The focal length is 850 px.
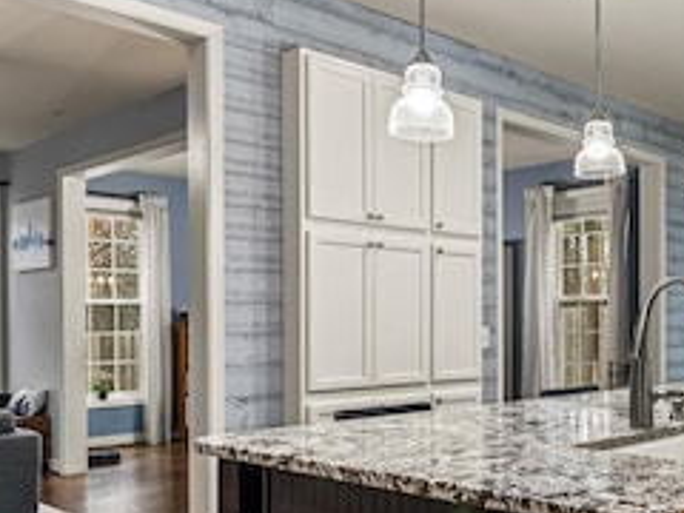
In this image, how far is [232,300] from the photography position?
362cm

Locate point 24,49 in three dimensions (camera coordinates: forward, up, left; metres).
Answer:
(5.28, 1.09, 1.63)

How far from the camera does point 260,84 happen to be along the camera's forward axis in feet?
12.5

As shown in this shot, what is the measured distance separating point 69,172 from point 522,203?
12.4ft

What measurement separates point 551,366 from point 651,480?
240 inches

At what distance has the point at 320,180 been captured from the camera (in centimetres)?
375

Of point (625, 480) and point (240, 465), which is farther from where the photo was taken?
point (240, 465)

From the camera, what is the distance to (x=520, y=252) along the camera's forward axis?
7.90m

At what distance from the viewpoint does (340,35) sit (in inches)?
162

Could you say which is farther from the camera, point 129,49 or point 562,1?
point 129,49

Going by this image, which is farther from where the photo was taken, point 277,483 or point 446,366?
point 446,366

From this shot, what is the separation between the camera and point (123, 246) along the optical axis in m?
9.00

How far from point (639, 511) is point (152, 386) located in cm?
812

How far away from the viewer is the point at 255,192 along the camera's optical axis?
12.3 ft

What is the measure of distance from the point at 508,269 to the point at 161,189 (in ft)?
11.7

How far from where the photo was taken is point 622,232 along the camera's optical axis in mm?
6334

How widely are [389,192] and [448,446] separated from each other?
92.2 inches

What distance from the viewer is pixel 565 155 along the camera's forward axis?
23.6 ft

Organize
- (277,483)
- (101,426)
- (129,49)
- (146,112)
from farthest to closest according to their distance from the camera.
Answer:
(101,426) → (146,112) → (129,49) → (277,483)

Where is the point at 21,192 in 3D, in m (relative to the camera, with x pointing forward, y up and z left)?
(7.99, 0.48, 2.54)

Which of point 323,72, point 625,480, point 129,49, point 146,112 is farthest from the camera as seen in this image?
point 146,112

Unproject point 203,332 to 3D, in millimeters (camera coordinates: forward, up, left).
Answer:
(3589, -314, 514)

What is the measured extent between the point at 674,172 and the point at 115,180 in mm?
5437
